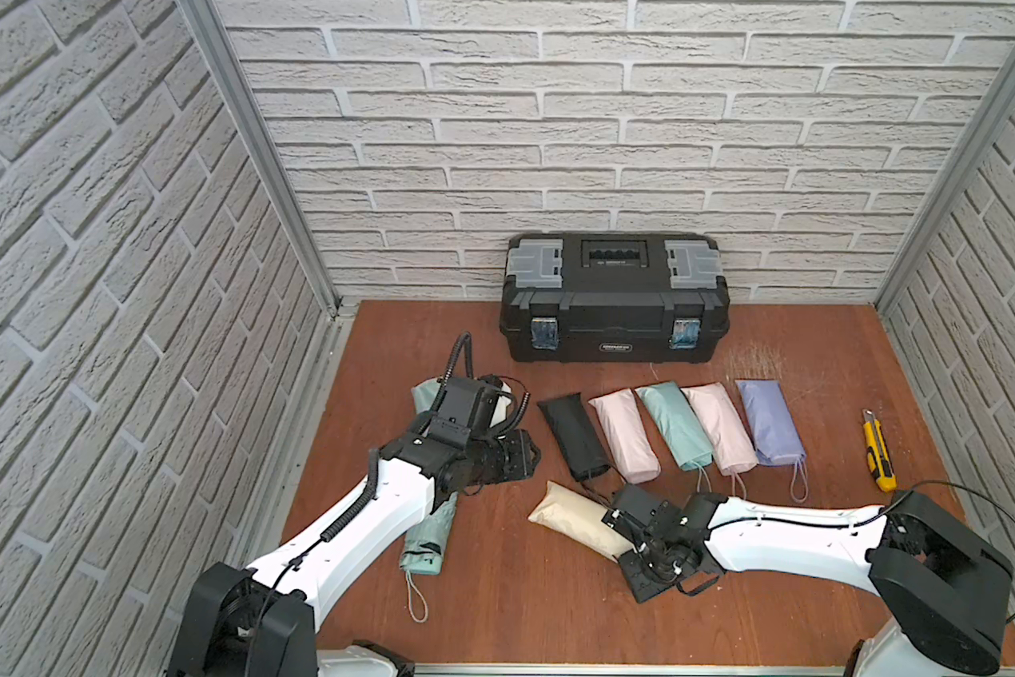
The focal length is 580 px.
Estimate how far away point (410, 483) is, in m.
0.564
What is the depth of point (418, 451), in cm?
61.4
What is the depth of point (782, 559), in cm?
54.8
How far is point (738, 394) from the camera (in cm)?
107.6
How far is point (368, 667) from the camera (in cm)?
60.4
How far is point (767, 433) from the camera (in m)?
0.999
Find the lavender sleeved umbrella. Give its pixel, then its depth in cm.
(776, 439), 99.4 cm
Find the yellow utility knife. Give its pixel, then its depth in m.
(879, 459), 0.983 m
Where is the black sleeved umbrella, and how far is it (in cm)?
(570, 421), 101.8 cm
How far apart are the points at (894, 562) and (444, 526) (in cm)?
63.2
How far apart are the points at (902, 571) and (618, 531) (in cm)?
33.3
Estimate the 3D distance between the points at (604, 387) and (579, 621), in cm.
42.0
